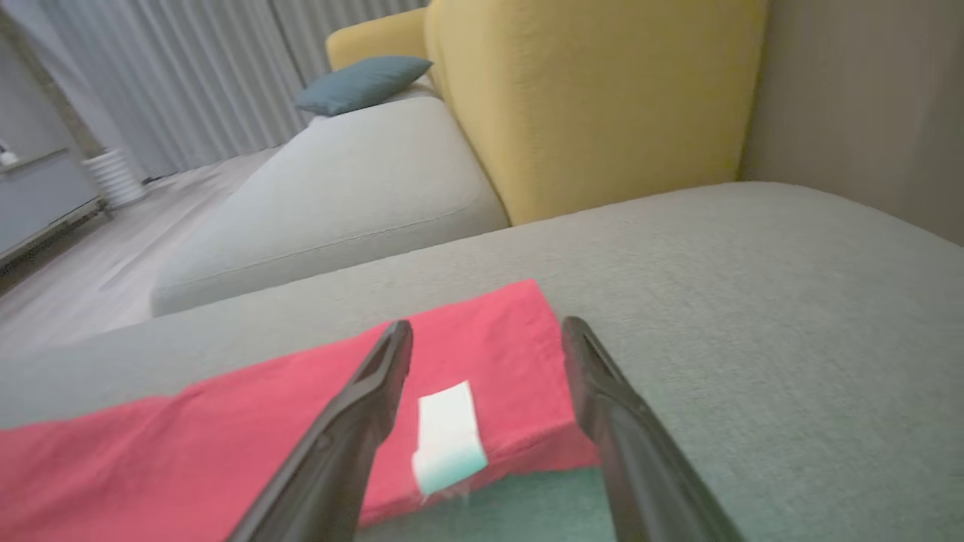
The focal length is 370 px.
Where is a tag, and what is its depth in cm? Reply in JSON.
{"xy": [449, 429], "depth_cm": 16.0}
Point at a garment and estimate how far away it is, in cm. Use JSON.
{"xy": [188, 452], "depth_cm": 17.7}
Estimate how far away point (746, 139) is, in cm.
47.7
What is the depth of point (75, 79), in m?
2.593
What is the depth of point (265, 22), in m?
2.797
